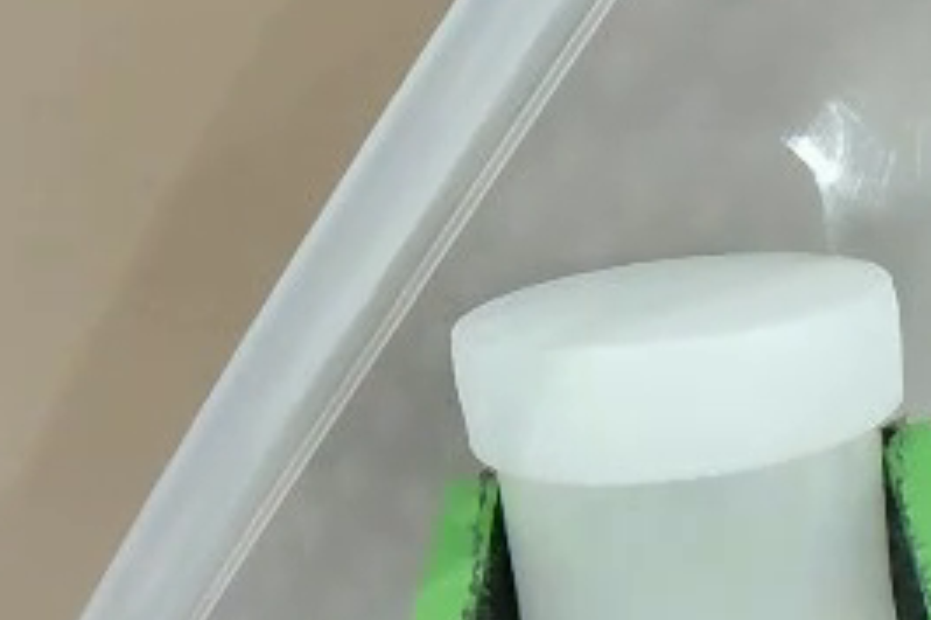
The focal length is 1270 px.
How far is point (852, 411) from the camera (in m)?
0.124
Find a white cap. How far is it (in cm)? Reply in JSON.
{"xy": [691, 366], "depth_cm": 11.6}
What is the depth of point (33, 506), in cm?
18.6
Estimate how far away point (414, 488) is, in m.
0.187
